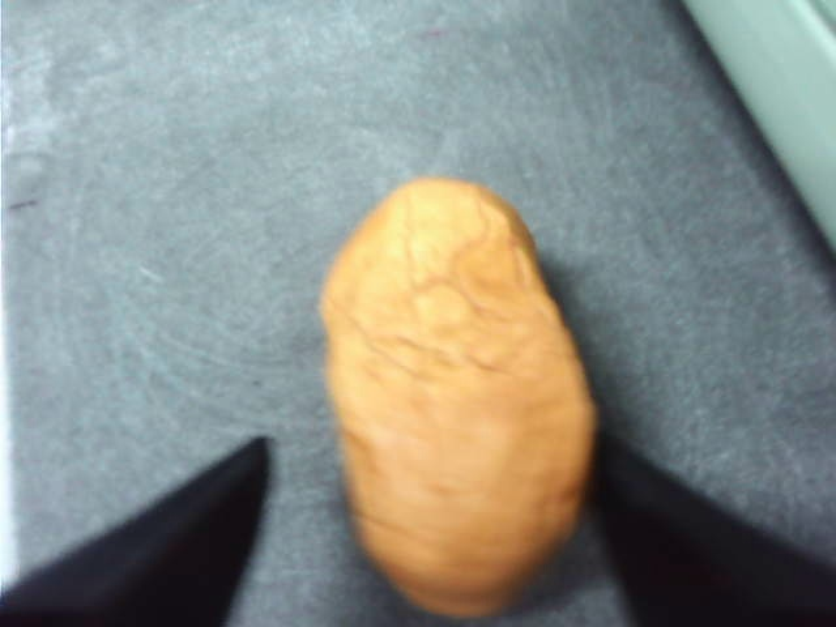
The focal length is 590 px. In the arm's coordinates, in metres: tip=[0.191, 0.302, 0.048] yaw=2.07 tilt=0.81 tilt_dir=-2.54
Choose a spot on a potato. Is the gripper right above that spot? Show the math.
Potato: at (451, 393)
Spot straight below the gripper: (433, 452)
Offset right in the image ≈ 0.006 m
Offset up in the image ≈ 0.006 m
Image right, in the arm's axes = (cos(yaw), sin(yaw)) = (cos(2.07), sin(2.07)) = (-0.479, 0.878)
Image up, in the arm's axes = (-sin(yaw), cos(yaw)) = (-0.878, -0.479)
Move = offset right × image right + offset up × image up = 0.006 × (-0.479, 0.878) + 0.006 × (-0.878, -0.479) = (-0.008, 0.002) m
New position = tip + move = (0.191, 0.302) + (-0.008, 0.002) = (0.183, 0.304) m
Distance to move = √((-0.008)² + 0.002²) = 0.008 m
Lined up (within 0.02 m)? 0.008 < 0.02, so yes
